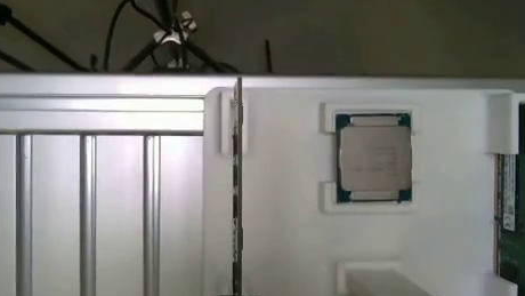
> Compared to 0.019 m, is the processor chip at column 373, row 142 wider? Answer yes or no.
Yes.
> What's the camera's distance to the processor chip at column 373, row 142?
About 0.262 m.
